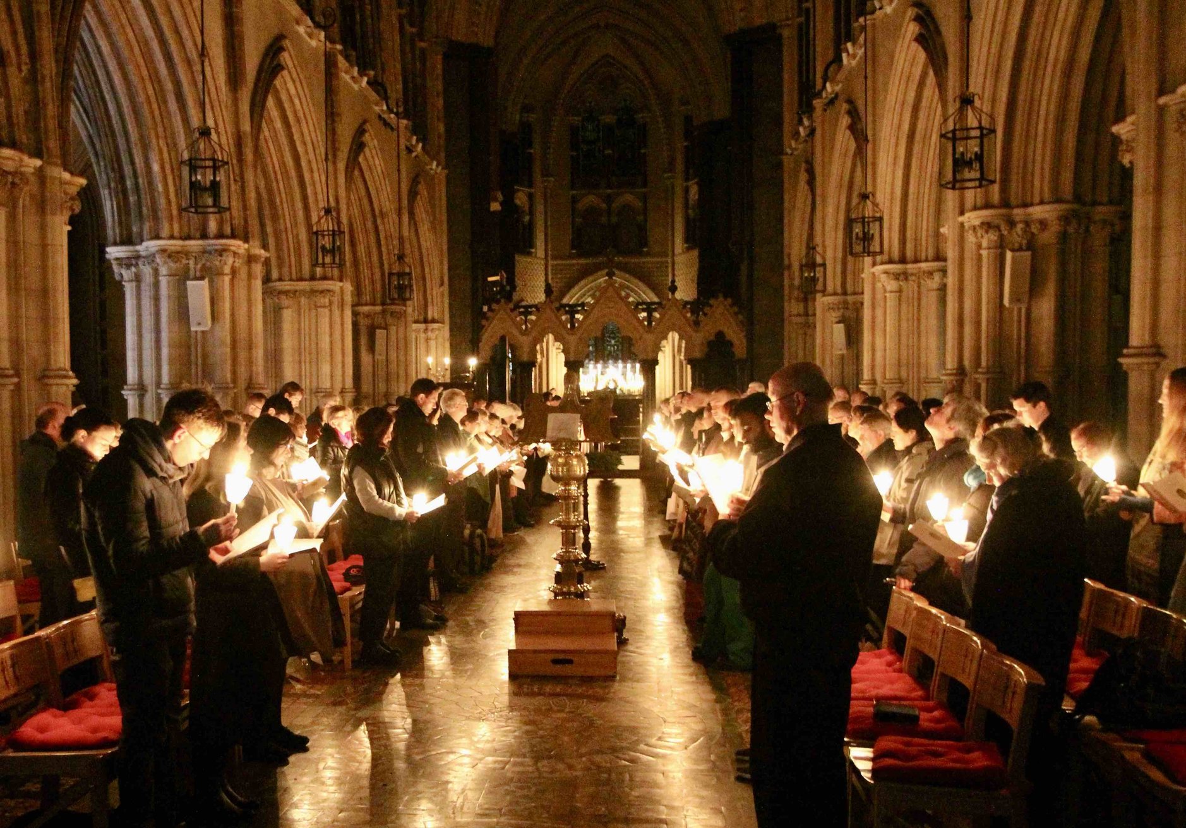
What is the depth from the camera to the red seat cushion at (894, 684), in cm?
468.8
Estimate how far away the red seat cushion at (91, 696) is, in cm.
459.0
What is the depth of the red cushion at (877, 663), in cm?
510.5
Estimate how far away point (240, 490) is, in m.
4.539
